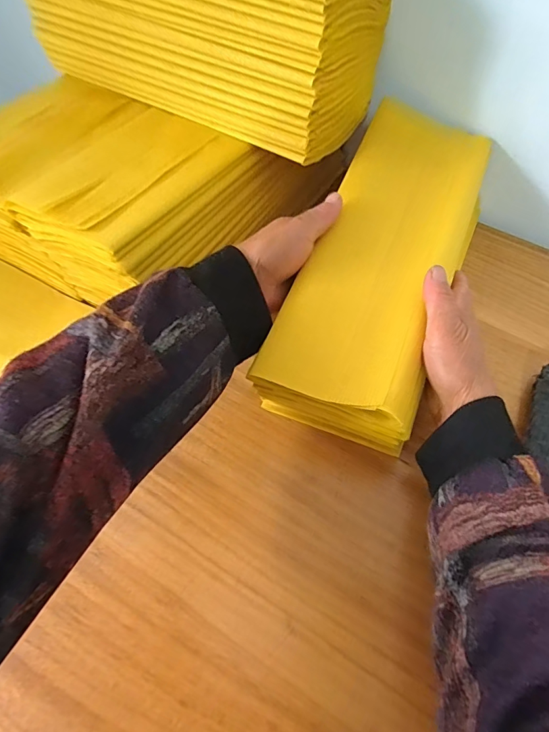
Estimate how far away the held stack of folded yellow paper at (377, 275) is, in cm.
37.0
